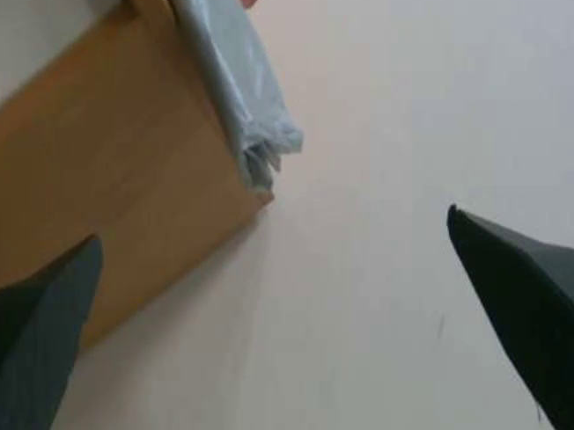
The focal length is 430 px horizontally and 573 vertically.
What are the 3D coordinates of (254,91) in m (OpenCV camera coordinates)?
(-0.015, -0.043, 0.194)

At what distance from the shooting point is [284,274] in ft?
1.60

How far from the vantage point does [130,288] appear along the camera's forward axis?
17.19 inches

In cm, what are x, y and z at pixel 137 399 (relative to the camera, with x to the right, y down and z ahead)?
(-17.6, 16.3, 49.4)

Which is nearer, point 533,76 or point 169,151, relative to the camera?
point 169,151

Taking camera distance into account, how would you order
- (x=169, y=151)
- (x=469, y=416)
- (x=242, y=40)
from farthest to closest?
1. (x=469, y=416)
2. (x=169, y=151)
3. (x=242, y=40)

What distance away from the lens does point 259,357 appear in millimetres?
479

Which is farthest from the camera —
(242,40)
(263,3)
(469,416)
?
(263,3)

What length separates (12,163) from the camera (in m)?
0.21

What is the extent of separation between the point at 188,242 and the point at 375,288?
0.661 ft

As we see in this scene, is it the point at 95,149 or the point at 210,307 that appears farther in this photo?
the point at 210,307

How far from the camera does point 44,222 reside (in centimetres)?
26.7

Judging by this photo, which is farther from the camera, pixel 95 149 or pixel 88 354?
pixel 88 354

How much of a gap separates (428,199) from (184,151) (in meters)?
0.28

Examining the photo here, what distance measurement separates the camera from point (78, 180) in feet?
0.84

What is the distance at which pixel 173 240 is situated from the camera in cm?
40.7

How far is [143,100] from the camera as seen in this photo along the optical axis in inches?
9.32

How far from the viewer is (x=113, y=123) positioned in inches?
9.28

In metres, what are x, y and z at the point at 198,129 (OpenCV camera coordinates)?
(-0.062, -0.045, 0.291)

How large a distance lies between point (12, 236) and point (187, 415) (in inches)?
11.12

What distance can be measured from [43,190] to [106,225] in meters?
0.07

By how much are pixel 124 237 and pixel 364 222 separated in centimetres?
25.8

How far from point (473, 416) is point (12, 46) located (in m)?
0.45
